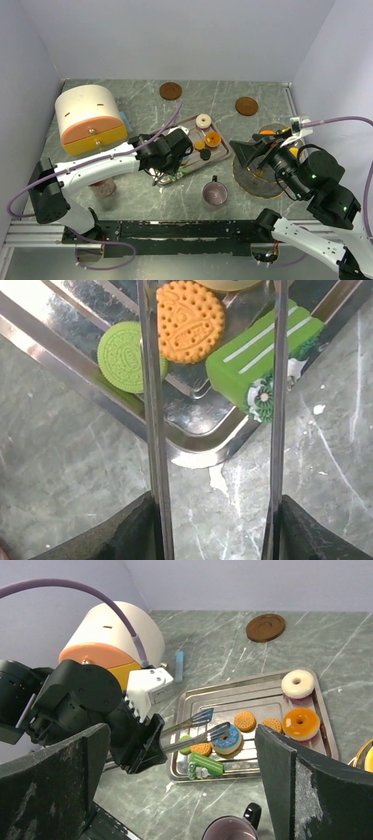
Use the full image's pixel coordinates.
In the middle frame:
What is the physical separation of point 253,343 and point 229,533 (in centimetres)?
14.6

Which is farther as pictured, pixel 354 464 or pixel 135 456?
pixel 135 456

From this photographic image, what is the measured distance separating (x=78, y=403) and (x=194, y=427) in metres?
0.082

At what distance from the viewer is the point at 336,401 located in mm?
258

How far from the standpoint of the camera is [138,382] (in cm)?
26.5

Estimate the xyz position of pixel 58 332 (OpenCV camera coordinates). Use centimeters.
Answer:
(-8.2, -5.6, 27.7)

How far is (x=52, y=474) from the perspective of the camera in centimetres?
30.5

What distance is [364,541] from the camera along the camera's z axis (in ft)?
0.915

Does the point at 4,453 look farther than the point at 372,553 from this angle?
Yes

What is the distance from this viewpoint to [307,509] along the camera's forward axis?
28.0 cm

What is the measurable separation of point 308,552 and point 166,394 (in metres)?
0.200

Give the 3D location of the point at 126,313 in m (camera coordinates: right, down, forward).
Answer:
(-0.037, -0.067, 0.265)

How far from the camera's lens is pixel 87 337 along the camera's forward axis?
0.274 metres

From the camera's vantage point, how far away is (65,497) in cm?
30.9

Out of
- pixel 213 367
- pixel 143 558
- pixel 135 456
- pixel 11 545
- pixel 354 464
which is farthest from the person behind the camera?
pixel 11 545

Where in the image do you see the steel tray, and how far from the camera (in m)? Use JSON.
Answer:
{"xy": [58, 284], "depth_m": 0.269}

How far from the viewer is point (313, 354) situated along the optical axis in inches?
9.40

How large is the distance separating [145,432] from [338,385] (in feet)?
0.437
